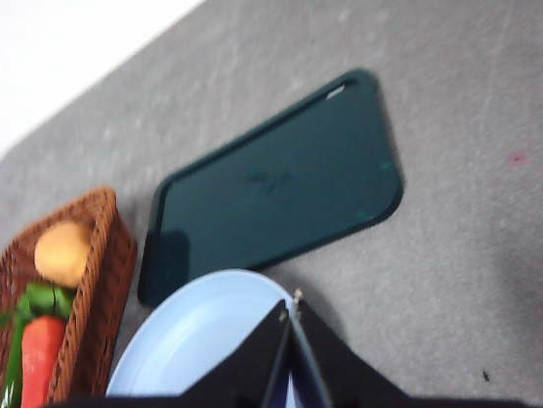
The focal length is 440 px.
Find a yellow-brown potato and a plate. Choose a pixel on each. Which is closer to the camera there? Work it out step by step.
Yellow-brown potato: at (62, 247), depth ≈ 43.6 cm
Plate: at (201, 324), depth ≈ 36.0 cm
Comparison: 36.0 < 43.6
Answer: plate
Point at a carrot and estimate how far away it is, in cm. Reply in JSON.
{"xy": [43, 334], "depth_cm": 41.0}
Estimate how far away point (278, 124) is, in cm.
42.6
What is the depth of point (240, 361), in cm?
9.1
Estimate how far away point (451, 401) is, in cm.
5.8
